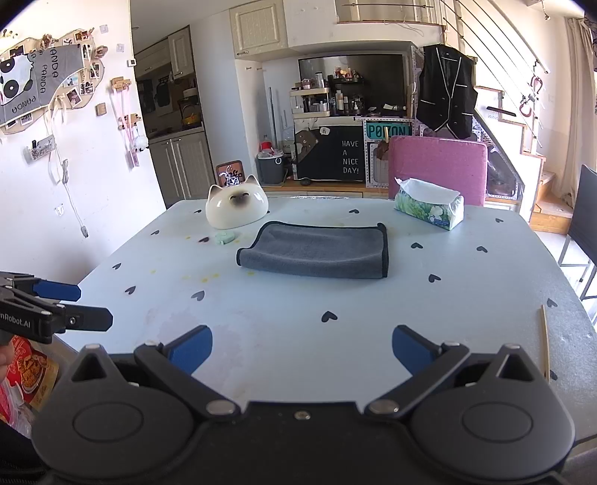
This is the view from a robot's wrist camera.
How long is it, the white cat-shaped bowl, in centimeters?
17
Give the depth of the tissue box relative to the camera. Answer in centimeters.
60
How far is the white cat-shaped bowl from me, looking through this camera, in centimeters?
70
